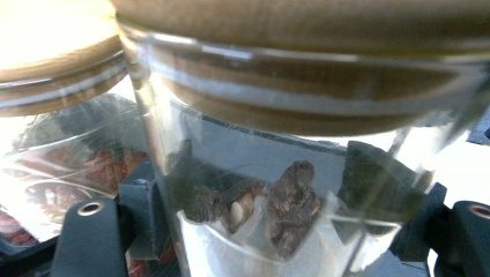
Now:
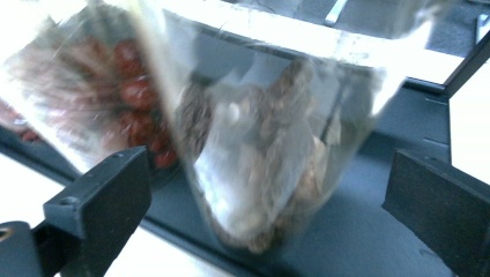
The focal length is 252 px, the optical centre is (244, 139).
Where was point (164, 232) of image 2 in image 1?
out of view
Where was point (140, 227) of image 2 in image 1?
out of view
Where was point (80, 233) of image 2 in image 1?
on the gripper
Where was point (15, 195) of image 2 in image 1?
out of view
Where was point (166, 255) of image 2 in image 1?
out of view
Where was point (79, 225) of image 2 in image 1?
on the gripper
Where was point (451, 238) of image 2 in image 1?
on the gripper
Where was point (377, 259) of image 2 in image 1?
out of view
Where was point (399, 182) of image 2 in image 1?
on the gripper
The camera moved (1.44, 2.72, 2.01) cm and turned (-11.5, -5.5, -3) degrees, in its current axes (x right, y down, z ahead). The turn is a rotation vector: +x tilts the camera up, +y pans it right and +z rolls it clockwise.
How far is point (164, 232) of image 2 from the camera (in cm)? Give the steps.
Match in image 1: out of view, so can't triangulate
Depth by eye ≈ 15.4 cm
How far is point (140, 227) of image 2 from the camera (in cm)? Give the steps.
Match in image 1: out of view, so can't triangulate
Depth by eye ≈ 15.8 cm
